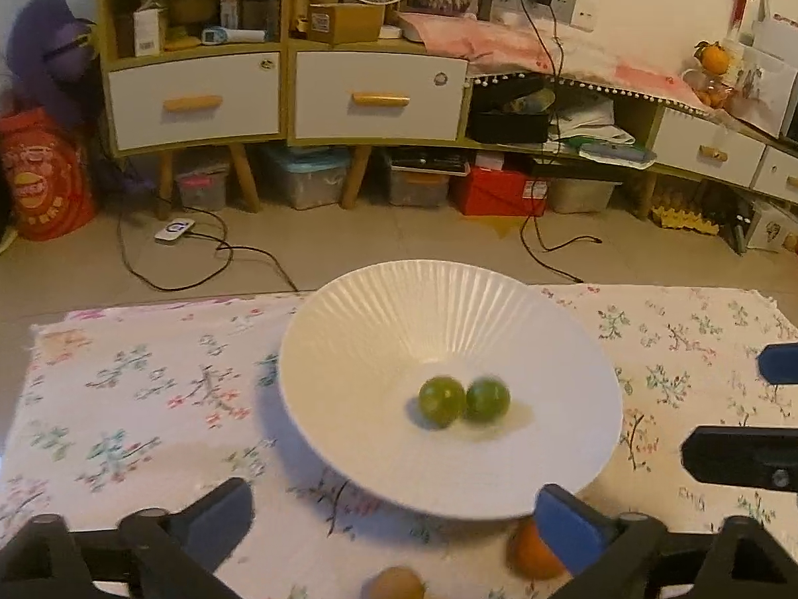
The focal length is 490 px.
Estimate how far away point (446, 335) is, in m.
0.36
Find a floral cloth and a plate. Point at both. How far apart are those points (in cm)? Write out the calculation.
Floral cloth: at (131, 398), depth ≈ 29.8 cm
Plate: at (343, 350), depth ≈ 31.8 cm
Difference in the image plane ≈ 14.7 cm
Depth difference = 31.8 - 29.8 = 2.0 cm
Distance = √(difference in the image plane² + depth difference²) = √(14.7² + 2.0²) = 14.8 cm
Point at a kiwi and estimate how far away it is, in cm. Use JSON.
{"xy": [397, 592], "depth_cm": 21.5}
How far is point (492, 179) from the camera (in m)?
1.12
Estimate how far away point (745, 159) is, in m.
1.13
